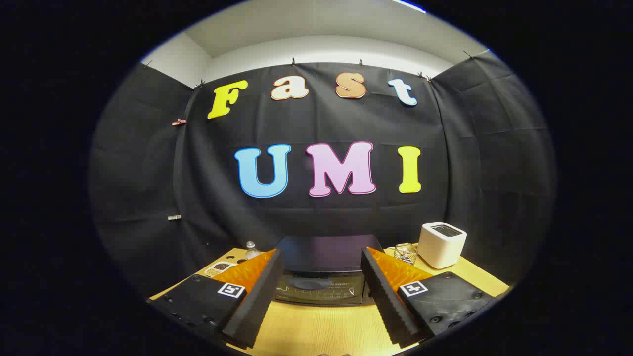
From where the picture was taken, the dark toaster oven @ (324, 270) is about 0.31 metres away.
From the lens, the spot at (424, 188) is about 0.84 metres away.
The range from the camera to the spot at (326, 83) is 0.80 metres.
Of the white slot toaster @ (442, 244) and the spot at (254, 289), the more remote from the camera is the white slot toaster @ (442, 244).
The 3D distance between the spot at (326, 83) and the white slot toaster @ (442, 244) comes to 1.09 metres.
The image puts the spot at (389, 225) at a depth of 0.82 metres.
